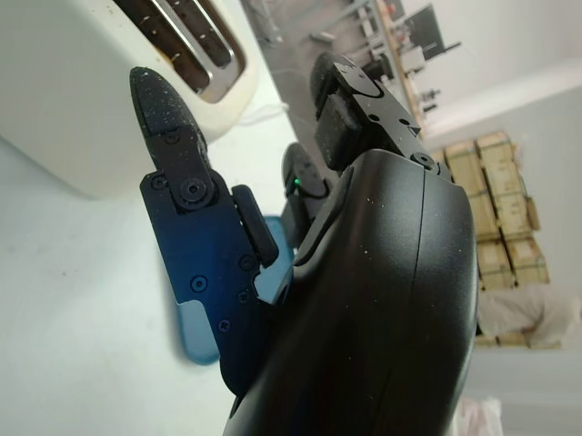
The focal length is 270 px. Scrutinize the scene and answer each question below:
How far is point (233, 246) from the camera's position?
72 millimetres

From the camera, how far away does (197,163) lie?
7.7cm

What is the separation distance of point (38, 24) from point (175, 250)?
15.3 centimetres

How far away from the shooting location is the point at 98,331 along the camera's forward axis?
0.232 m

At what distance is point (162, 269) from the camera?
0.953ft

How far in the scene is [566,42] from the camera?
225.0 centimetres

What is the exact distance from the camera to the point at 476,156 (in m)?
2.457

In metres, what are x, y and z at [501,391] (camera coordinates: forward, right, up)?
(2.623, 2.139, -1.734)

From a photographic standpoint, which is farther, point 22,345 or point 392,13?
point 392,13

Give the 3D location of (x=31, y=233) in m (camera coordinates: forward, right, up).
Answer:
(0.213, -0.199, -0.015)

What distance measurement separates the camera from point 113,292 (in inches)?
9.80

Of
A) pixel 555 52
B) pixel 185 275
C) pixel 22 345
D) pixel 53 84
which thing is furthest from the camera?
pixel 555 52

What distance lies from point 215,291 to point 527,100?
131.93 inches

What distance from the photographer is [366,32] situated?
2529 millimetres

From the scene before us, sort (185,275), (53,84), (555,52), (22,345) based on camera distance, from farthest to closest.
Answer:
(555,52), (22,345), (53,84), (185,275)

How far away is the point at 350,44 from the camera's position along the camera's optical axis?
2609 millimetres

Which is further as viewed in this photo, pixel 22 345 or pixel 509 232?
pixel 509 232

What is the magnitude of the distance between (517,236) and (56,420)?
3.183 m

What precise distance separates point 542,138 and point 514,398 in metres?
2.466

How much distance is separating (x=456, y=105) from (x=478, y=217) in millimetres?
1143

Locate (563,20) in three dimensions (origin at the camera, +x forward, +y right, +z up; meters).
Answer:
(2.221, 2.421, 1.681)

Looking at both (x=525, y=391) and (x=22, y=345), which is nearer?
(x=22, y=345)

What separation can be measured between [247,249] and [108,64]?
0.457 feet
